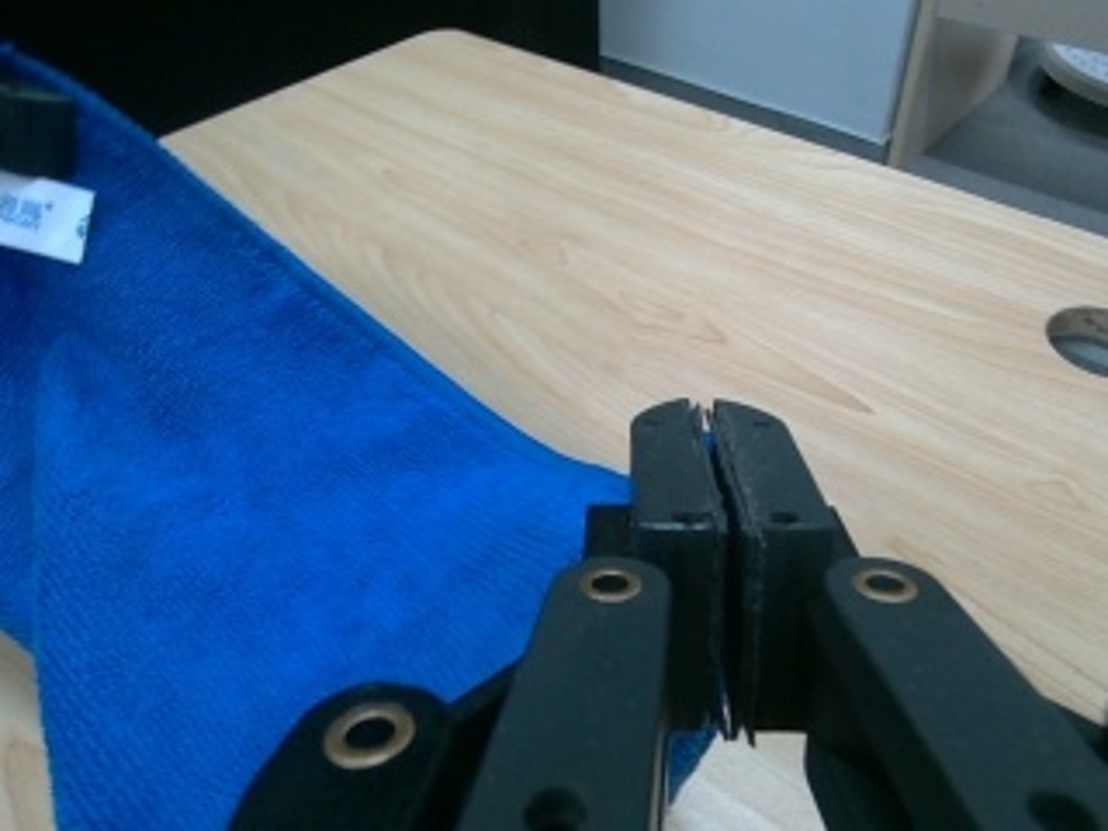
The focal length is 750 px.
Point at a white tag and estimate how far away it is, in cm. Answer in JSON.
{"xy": [29, 216], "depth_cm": 20.8}
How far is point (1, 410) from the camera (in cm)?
23.5
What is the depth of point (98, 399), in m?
0.236
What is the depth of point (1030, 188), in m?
1.519
